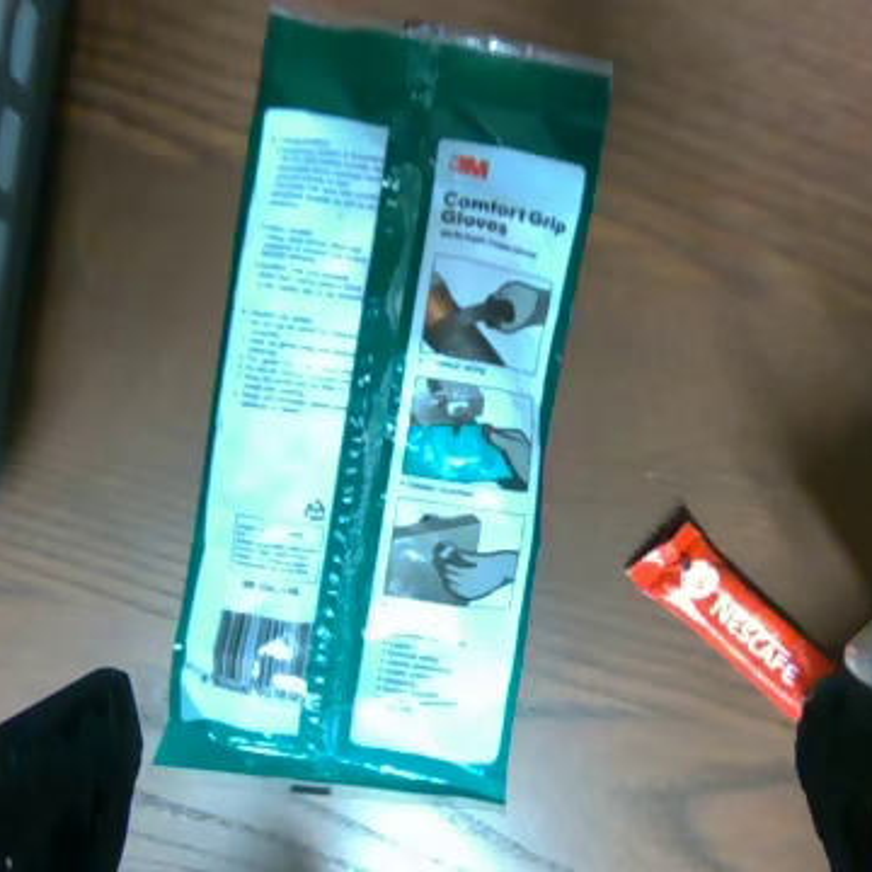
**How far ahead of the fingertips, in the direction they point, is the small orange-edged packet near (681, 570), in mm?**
about 198 mm

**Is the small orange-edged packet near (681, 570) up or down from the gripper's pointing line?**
down

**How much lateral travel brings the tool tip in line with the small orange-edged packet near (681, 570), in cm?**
9.1 cm to the right

